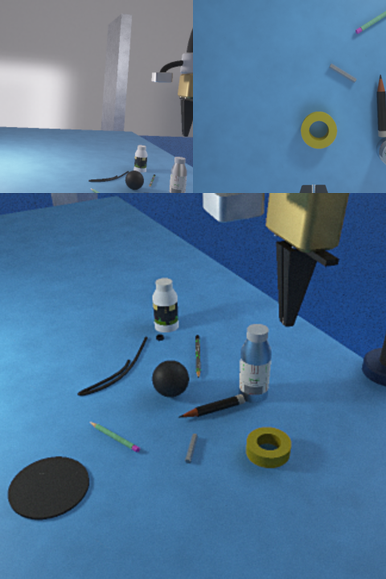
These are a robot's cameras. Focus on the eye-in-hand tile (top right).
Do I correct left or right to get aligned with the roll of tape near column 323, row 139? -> right
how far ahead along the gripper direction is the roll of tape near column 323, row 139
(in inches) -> roughly 7.1 in
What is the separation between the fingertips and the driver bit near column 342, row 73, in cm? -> roughly 22.1 cm
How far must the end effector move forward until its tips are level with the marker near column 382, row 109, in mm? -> roughly 189 mm
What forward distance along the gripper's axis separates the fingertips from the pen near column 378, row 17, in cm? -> roughly 20.2 cm
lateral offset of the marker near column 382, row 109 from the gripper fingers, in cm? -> right: 11.3 cm
